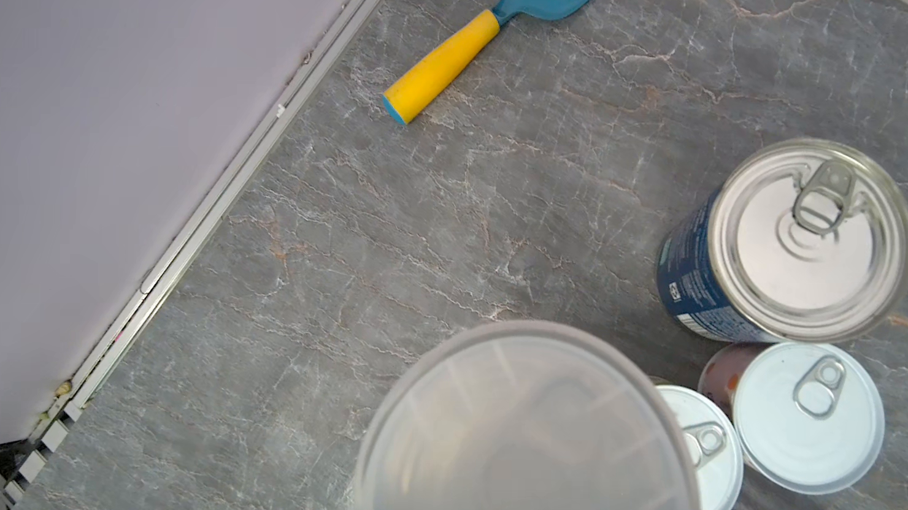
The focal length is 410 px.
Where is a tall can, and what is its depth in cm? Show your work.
Position in the image: (791, 260)
Edge pixels: (786, 141), (786, 339)
Apparent span = 339 - 141 = 198 px
Real span ≈ 8.4 cm
Depth = focal length · real span / apparent span = 410 · 8.4 / 198 = 17.4 cm
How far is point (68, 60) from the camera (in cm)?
25.8
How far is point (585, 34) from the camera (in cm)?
31.7
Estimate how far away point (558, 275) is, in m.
0.30
